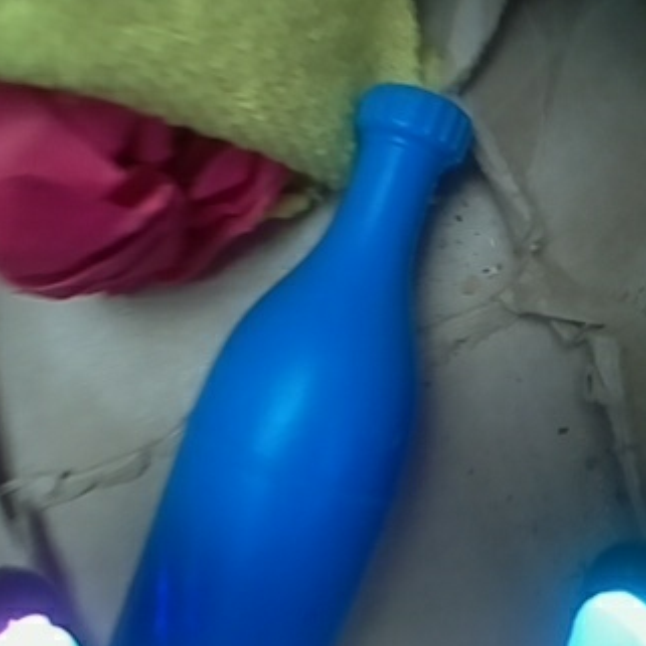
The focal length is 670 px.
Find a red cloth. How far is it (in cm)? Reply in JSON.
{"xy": [83, 196], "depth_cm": 8.7}
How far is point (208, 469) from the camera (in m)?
0.098
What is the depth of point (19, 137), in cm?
8.2
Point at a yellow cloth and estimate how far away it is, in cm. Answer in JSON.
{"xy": [236, 13], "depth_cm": 7.9}
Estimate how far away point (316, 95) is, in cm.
9.3
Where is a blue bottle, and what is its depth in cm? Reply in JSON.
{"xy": [284, 475], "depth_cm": 9.3}
